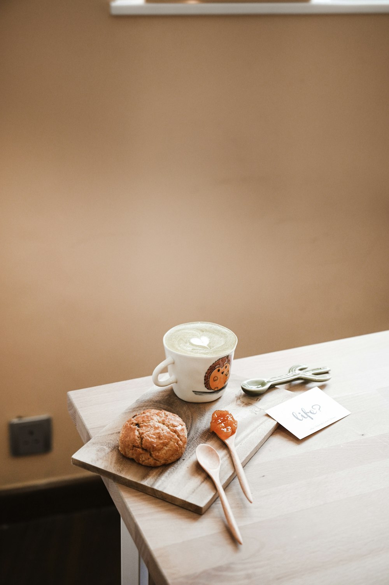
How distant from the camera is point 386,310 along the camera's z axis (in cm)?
171

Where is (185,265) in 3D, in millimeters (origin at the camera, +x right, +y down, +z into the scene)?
(-28, -87, 1442)

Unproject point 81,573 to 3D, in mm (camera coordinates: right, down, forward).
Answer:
(-351, 873, 1405)

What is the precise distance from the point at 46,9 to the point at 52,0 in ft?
0.09

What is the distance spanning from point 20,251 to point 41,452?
27.1 inches

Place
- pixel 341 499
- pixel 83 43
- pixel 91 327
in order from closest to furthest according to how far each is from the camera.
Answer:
pixel 341 499 → pixel 83 43 → pixel 91 327

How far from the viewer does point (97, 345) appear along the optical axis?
57.4 inches

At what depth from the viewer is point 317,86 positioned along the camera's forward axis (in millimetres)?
1383

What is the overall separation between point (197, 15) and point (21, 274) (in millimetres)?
872

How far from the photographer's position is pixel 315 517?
0.59 meters

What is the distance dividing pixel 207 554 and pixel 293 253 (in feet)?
3.74

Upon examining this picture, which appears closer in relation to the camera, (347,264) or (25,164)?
(25,164)

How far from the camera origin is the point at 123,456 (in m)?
0.65

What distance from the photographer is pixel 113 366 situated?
4.91ft

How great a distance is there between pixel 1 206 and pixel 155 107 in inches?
20.1

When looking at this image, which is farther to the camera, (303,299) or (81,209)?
(303,299)

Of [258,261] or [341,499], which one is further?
[258,261]

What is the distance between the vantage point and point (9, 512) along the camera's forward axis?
1553 mm

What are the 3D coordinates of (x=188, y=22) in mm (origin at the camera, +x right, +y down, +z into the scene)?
(-17, -733, 1229)

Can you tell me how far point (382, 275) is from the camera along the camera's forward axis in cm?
166

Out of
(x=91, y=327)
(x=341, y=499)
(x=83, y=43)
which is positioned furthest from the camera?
(x=91, y=327)

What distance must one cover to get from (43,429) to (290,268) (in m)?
0.98

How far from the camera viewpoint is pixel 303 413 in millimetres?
775
